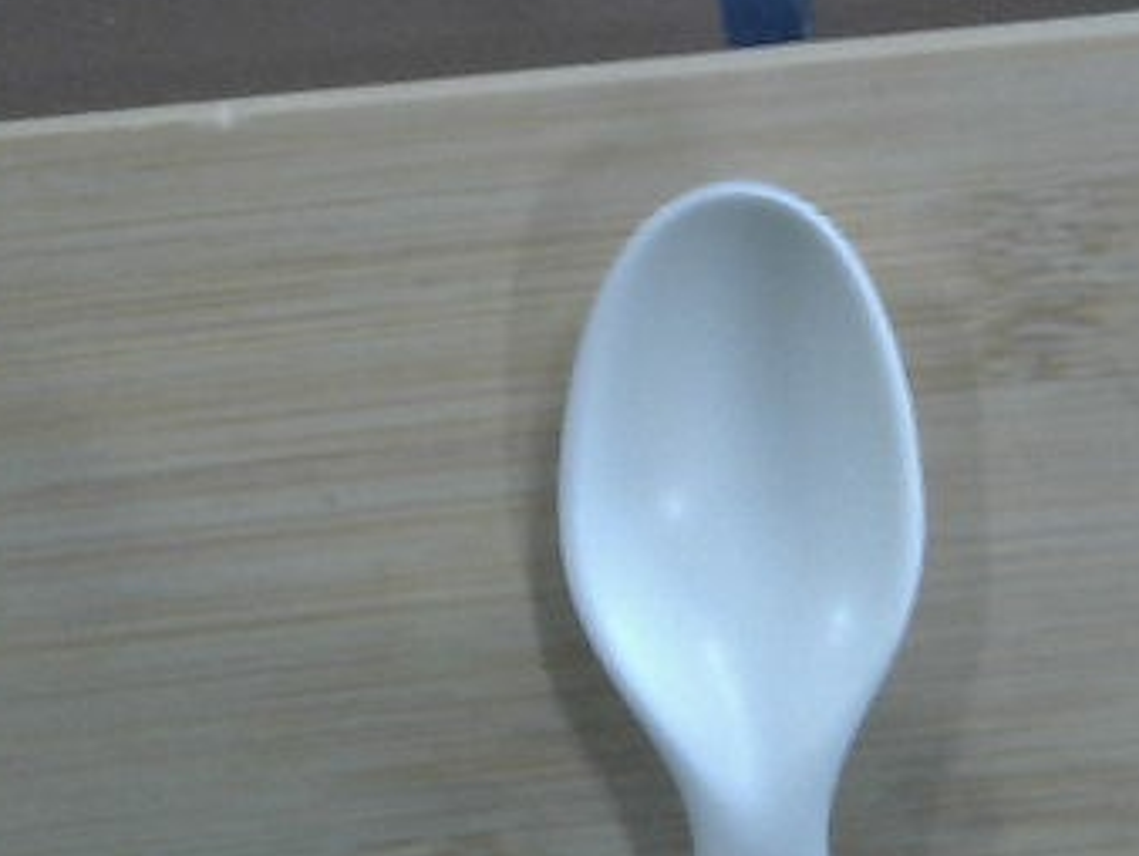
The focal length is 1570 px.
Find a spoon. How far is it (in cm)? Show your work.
Location: (739, 490)
Endpoints: (571, 589), (914, 589)
Span in pixels = 914 - 571 = 343 px
True span: about 3.2 cm
Distance from the camera = focal length * true span / span in pixels = 1570 * 3.2 / 343 = 14.6 cm
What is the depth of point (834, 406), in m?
0.146
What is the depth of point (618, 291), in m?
0.146
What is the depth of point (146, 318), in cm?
15.2
